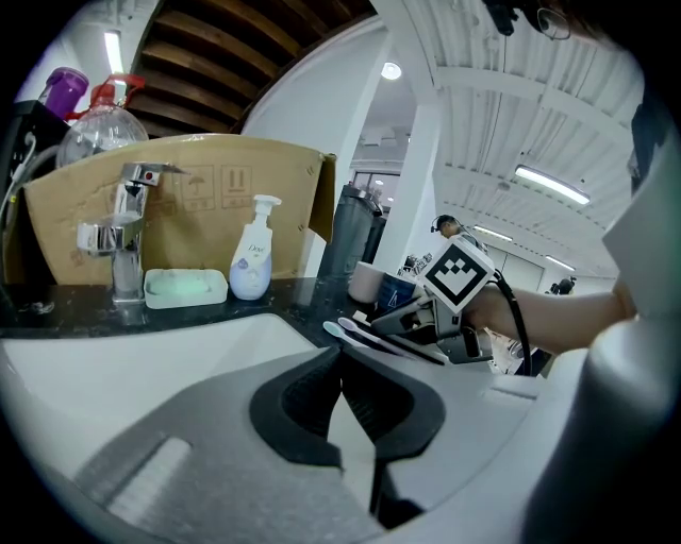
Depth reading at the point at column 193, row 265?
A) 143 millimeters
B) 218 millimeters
B
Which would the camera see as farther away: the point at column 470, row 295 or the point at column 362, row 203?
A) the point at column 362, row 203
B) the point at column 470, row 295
A
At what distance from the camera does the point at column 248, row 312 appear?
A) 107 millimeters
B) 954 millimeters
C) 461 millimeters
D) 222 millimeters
D
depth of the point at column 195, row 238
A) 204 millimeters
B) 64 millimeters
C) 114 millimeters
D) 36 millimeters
A
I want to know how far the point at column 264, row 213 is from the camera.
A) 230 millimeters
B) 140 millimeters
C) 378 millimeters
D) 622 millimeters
A
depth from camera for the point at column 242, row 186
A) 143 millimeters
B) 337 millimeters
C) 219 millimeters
C
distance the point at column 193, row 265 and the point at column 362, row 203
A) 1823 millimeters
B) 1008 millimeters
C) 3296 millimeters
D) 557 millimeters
B
